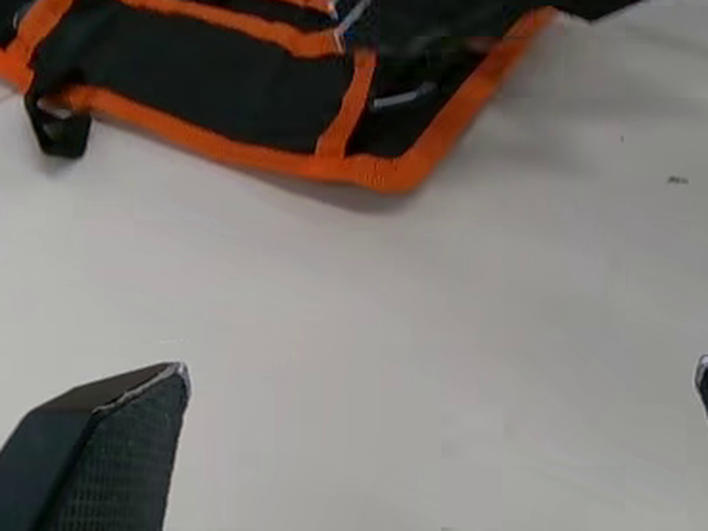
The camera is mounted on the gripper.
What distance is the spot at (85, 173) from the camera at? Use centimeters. 27.0 centimeters
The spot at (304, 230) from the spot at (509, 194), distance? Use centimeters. 6.8 centimeters
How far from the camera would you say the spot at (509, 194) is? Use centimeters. 24.8 centimeters
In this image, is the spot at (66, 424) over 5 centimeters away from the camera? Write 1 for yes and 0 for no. 1
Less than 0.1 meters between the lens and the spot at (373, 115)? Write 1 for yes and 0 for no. 0
